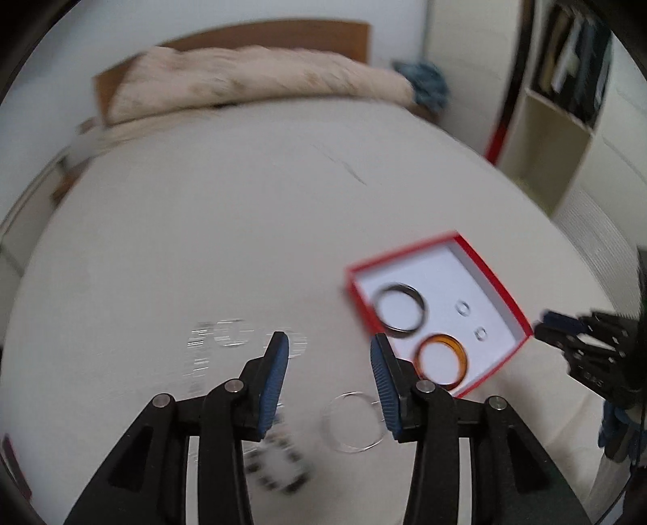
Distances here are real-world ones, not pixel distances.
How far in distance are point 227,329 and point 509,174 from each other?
187.7cm

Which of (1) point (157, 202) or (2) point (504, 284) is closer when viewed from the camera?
(2) point (504, 284)

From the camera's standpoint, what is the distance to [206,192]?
0.488m

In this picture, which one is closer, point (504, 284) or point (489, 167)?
point (504, 284)

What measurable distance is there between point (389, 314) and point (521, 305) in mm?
256

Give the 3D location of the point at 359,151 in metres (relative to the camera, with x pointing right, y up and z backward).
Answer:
(0.084, 0.341, -0.628)

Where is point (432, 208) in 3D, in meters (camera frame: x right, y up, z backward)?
(0.217, 0.138, -0.479)

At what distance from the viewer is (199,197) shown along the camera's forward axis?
0.477 m

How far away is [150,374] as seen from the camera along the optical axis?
0.814 ft

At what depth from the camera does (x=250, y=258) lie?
1.230ft

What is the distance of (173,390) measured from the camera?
0.241 meters

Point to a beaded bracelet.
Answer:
[279,465]

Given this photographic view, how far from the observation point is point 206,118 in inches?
34.83

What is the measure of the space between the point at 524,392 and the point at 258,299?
0.411 m

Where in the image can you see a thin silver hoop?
(352, 422)

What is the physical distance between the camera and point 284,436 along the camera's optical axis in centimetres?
22.5

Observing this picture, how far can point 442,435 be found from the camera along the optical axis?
5.3 cm

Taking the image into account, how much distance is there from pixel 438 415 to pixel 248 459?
0.803 feet

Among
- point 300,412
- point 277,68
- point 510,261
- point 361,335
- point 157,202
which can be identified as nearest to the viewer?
point 300,412
